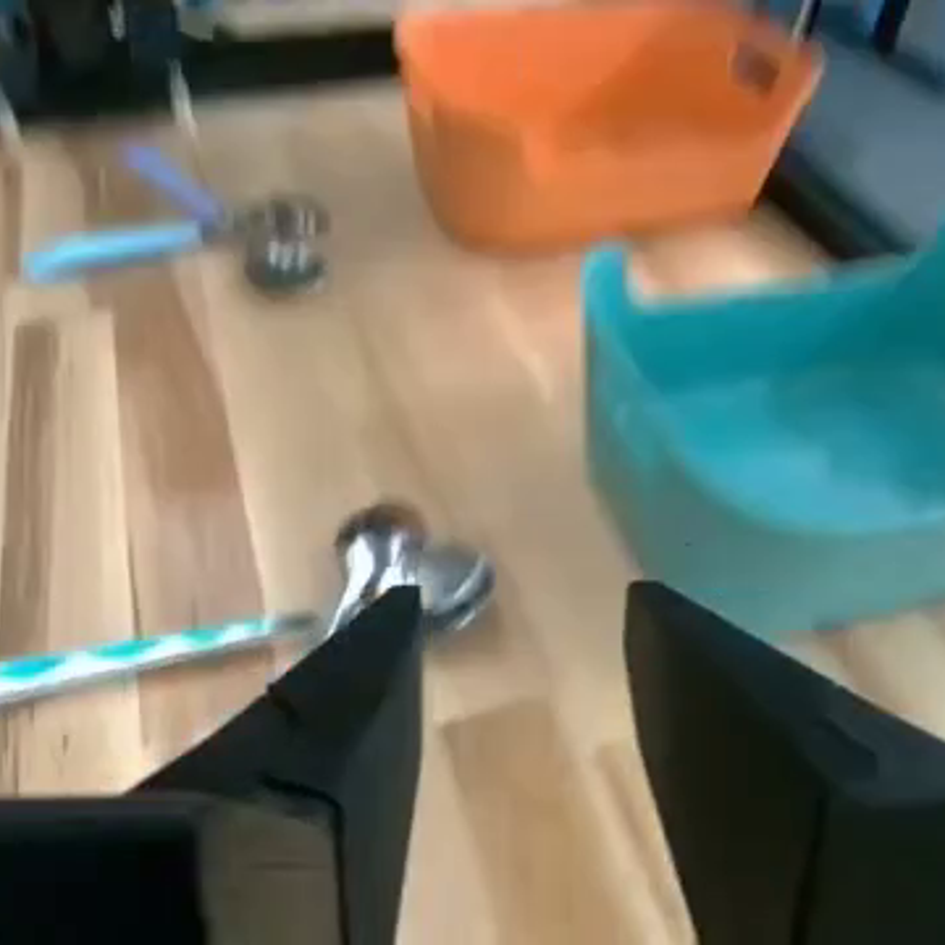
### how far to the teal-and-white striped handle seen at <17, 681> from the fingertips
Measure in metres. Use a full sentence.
Measured at the fingertips, my distance to the teal-and-white striped handle seen at <17, 681> is 0.218 metres.

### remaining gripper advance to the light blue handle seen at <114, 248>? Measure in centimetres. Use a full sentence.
Along the gripper's pointing direction, the light blue handle seen at <114, 248> lies ahead of the fingertips by 34.9 centimetres.

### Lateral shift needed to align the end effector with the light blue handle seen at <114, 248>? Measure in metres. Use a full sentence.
I need to move sideways to line up with the light blue handle seen at <114, 248>, and the move is 0.182 metres left.

